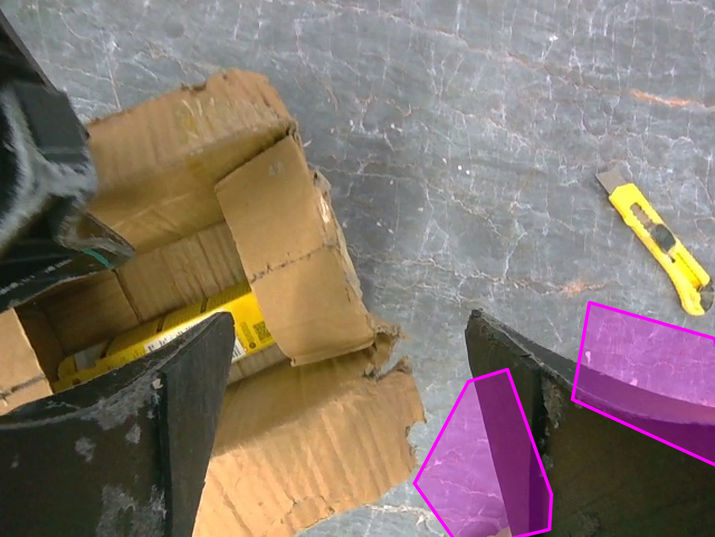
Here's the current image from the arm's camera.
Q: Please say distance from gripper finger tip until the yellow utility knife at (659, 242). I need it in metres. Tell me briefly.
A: 0.318 meters, roughly.
